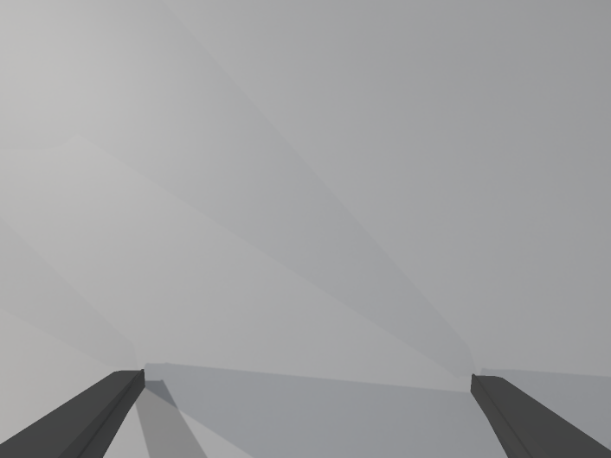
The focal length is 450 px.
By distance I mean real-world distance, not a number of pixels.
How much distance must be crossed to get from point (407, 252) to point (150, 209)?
6.9cm

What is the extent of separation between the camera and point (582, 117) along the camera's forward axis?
0.125 meters

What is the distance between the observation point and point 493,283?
4.56 inches

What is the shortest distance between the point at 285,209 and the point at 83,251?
5.4 centimetres

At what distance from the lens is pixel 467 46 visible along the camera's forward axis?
130mm

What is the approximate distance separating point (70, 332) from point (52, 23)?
3.54 inches

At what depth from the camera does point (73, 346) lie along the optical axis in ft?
0.373

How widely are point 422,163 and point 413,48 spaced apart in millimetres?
35

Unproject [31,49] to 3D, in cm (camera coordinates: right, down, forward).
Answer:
(-8.0, -5.2, 13.2)

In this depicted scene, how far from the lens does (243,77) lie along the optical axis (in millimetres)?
129

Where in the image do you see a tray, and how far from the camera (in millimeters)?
(305, 219), 120 millimeters

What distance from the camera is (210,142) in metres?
0.125

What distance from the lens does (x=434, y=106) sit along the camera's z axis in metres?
0.126

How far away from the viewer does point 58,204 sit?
0.399 feet

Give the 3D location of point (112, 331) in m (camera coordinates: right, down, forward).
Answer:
(-0.049, 0.026, 0.114)
